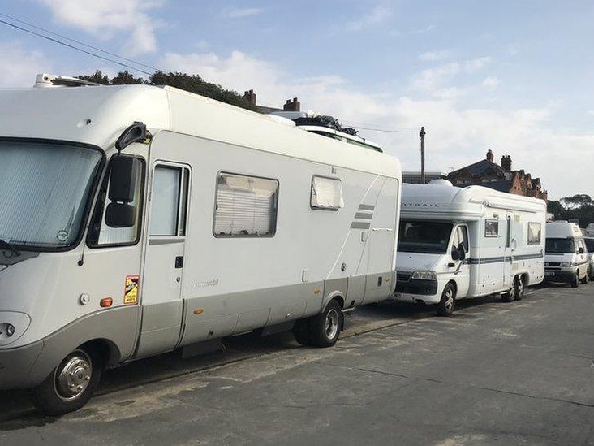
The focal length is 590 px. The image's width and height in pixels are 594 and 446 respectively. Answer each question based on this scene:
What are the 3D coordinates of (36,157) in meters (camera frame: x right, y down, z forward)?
(-2.36, -0.60, 5.37)

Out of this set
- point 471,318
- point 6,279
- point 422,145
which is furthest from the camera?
point 422,145

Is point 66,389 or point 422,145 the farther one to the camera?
point 422,145

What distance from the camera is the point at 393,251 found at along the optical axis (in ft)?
35.1

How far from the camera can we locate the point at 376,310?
13.9 m

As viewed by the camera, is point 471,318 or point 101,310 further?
point 471,318

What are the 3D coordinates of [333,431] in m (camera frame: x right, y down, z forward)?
(0.33, 1.92, 5.44)

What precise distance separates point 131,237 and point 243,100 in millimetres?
30147

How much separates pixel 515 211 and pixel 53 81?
13.6m

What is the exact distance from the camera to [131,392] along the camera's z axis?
252 inches

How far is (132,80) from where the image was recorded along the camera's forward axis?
31.6 meters

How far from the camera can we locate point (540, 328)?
12059mm

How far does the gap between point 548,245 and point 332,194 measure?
18.7m

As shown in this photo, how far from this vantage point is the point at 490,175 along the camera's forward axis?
71.2 m

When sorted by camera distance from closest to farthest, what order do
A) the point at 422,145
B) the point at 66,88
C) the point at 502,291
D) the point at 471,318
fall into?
the point at 66,88 → the point at 471,318 → the point at 502,291 → the point at 422,145

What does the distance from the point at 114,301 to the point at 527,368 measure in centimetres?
584

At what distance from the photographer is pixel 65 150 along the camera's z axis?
536 cm

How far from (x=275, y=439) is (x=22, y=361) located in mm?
2221

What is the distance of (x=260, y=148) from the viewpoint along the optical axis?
24.2ft

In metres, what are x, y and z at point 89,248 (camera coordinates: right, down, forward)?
(-1.84, 0.23, 5.26)

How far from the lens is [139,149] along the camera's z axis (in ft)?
18.7

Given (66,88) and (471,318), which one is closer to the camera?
(66,88)

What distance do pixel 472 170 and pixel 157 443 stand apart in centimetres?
7386
